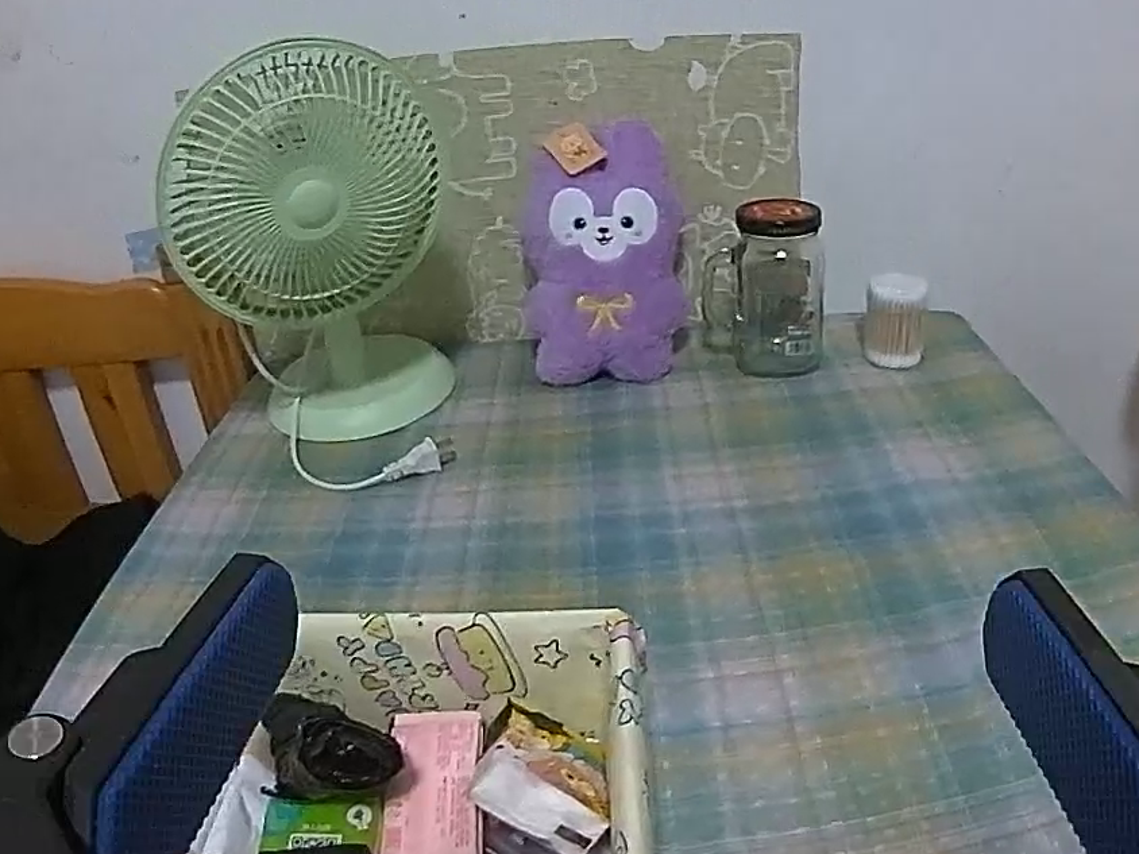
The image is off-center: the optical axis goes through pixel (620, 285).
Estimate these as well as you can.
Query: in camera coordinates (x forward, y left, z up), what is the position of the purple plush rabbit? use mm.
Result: 690, 28, 46
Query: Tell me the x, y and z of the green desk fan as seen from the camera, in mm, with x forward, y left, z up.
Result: 541, 224, 68
